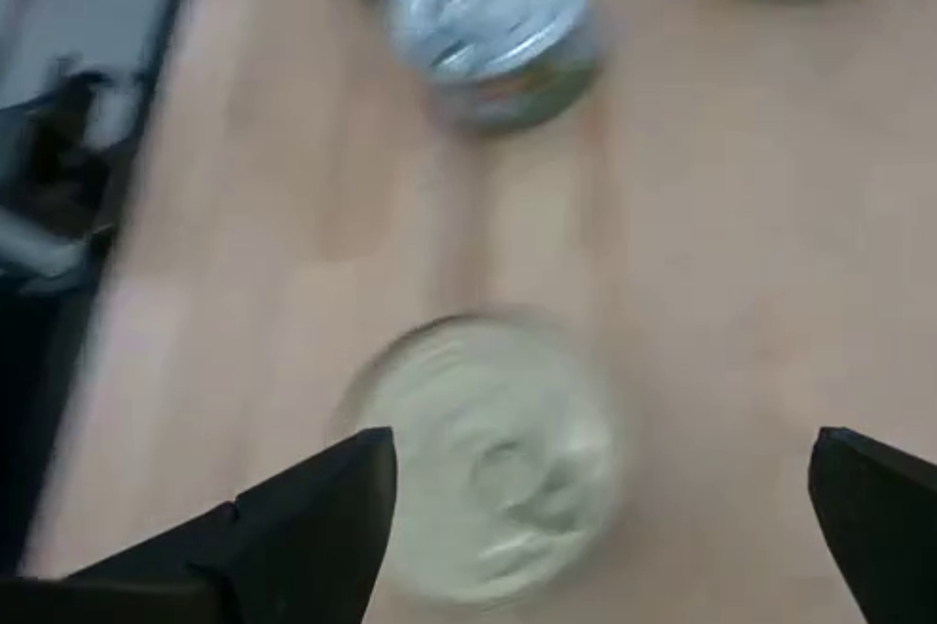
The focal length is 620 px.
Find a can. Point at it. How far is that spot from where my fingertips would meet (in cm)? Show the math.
Where the fingertips would meet: at (601, 448), depth ≈ 10.9 cm
Can: at (503, 54), depth ≈ 23.0 cm
Ahead = object depth - fingertip depth = 23.0 - 10.9 = 12.1 cm
Right of the fingertips ≈ -2.5 cm
Down from the fingertips ≈ -12.8 cm
Distance = sqrt(ahead^2 + right^2 + down^2) = sqrt(12.1^2 + (-2.5)^2 + (-12.8)^2) = 17.8 cm
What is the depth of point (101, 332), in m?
0.267
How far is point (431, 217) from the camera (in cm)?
24.9
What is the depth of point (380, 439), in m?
0.098
